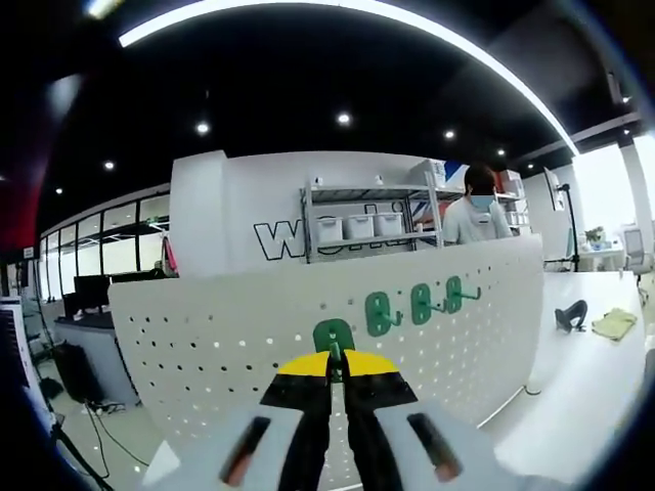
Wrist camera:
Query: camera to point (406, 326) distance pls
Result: 0.206 m
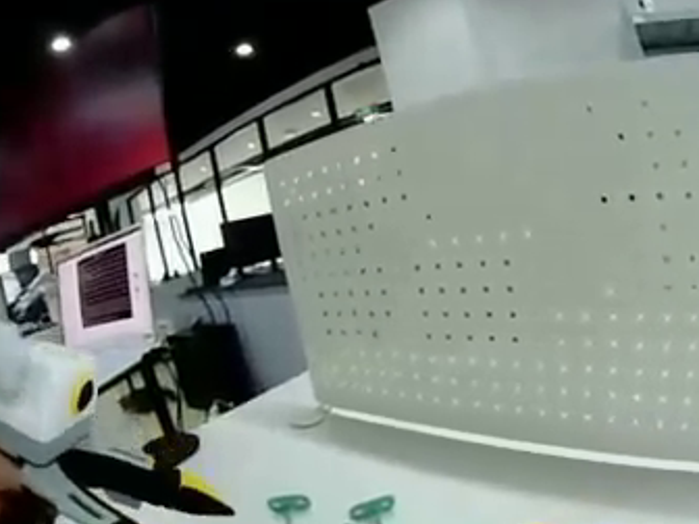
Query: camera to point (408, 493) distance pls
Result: 0.388 m
